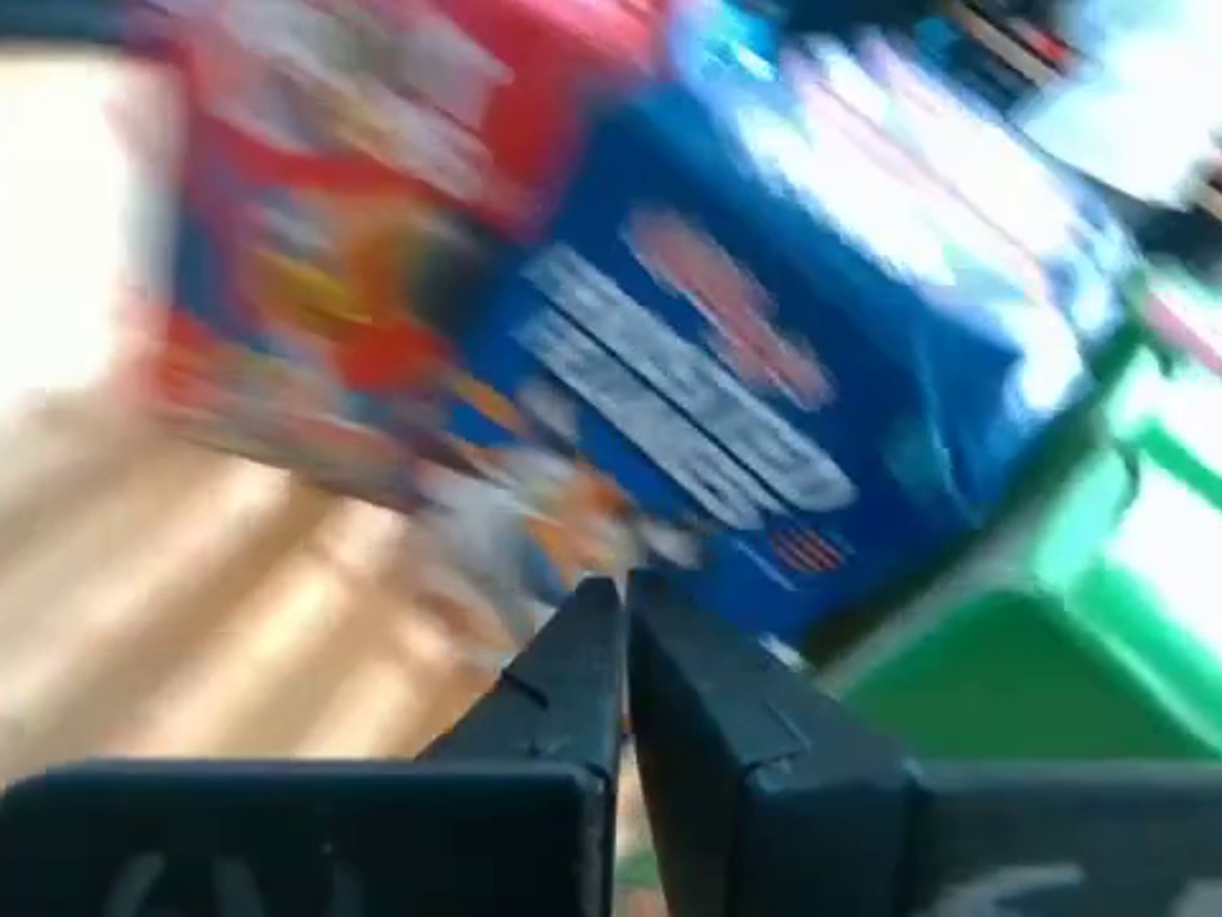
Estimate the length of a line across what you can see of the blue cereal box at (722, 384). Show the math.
Real size ≈ 7.4 cm
Edges: (532, 247), (943, 543)
Size in pixels = √((943 − 532)² + (543 − 247)²) = 506 px
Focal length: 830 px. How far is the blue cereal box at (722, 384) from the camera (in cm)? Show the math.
Depth = focal length × real size ÷ size in pixels = 830 × 7.4 ÷ 506 = 12.1 cm
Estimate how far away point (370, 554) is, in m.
0.20
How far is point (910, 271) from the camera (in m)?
0.11
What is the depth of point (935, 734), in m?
0.12
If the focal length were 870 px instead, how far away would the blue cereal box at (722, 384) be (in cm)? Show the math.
Depth = focal length × real size ÷ size in pixels = 870 × 7.4 ÷ 506 = 12.7 cm
